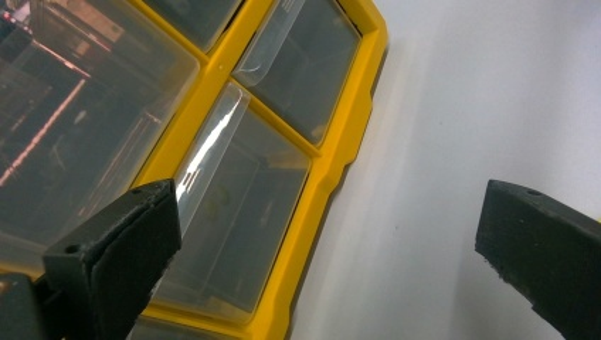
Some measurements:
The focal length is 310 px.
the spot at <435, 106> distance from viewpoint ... 20.2 centimetres
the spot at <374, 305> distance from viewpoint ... 16.3 centimetres
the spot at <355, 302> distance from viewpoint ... 17.1 centimetres
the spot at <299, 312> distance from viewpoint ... 19.2 centimetres
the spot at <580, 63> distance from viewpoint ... 15.4 centimetres
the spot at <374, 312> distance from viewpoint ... 16.1 centimetres
